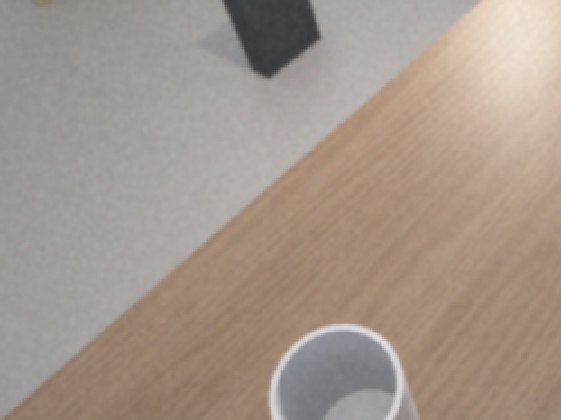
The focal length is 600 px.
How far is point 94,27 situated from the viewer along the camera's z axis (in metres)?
2.703

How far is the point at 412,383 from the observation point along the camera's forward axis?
0.379m

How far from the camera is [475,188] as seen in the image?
18.05 inches

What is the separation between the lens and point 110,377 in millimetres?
455

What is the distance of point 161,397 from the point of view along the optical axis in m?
0.432

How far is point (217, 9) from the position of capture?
252.8 cm

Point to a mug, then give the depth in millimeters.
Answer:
(341,411), 378 millimeters
